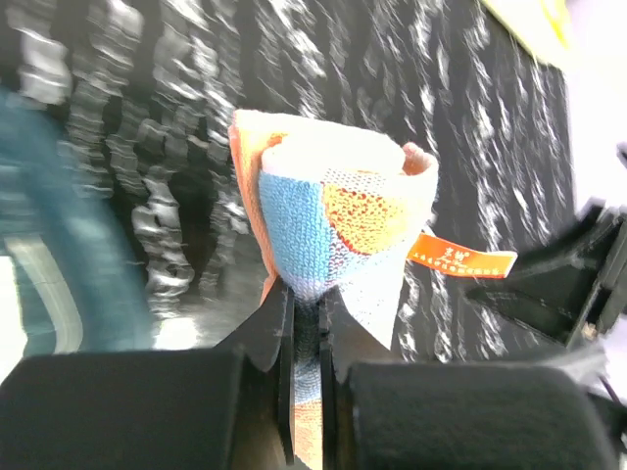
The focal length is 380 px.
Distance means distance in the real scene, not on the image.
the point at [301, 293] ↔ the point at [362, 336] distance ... 0.042m
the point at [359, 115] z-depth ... 0.452m
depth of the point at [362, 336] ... 0.088m
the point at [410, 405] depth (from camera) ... 0.039m
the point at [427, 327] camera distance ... 0.488m
